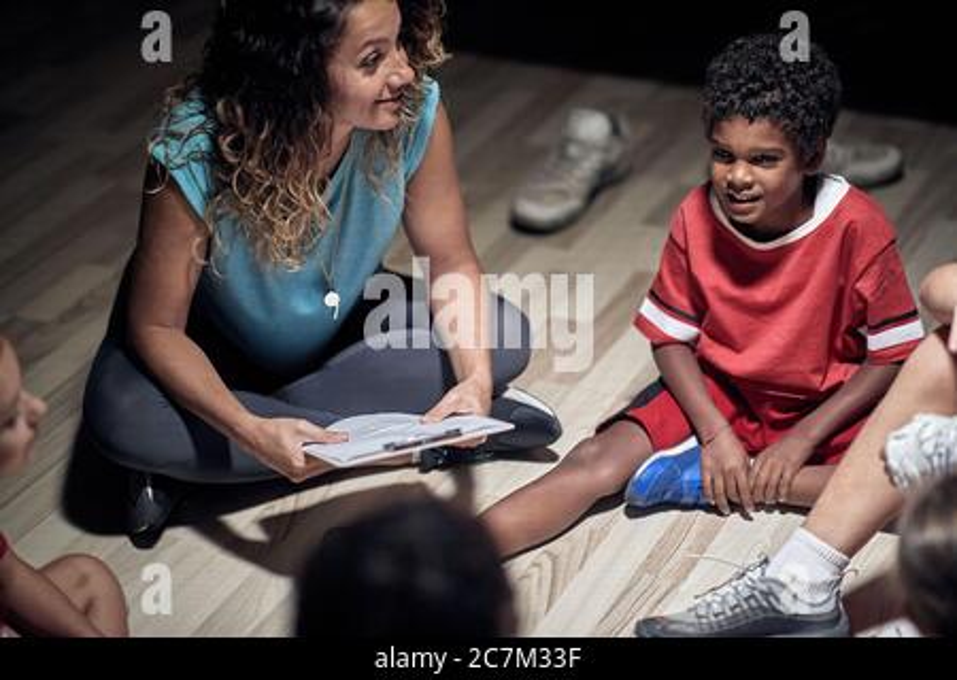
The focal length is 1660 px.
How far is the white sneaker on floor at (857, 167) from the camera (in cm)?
316.8
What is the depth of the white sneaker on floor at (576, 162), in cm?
321.5
